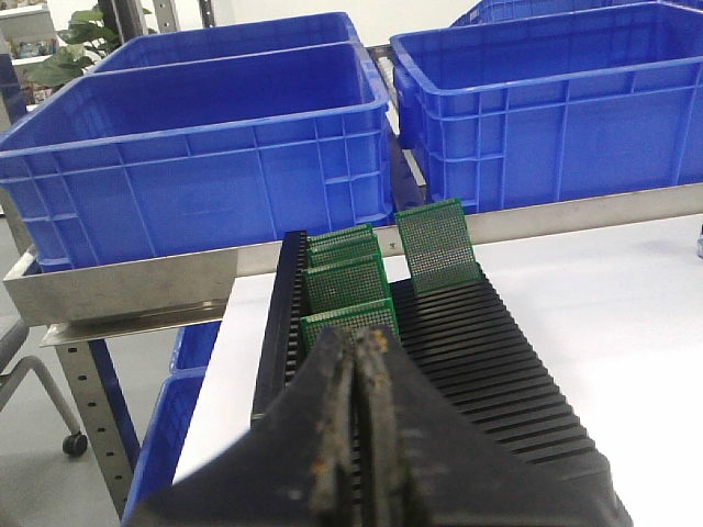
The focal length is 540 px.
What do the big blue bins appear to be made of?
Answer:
Plastic
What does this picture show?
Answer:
A gripper reaches toward a black slotted rack holding several green perforated boards on a white work surface, with large blue bins behind it.
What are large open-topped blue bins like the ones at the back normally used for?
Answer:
They are used for storing and carrying items.
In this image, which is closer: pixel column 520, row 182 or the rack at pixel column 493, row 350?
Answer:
the rack at pixel column 493, row 350
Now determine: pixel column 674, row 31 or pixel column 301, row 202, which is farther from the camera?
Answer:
pixel column 674, row 31
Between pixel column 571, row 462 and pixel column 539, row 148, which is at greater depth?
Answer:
pixel column 539, row 148
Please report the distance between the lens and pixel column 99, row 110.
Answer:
81.8 cm
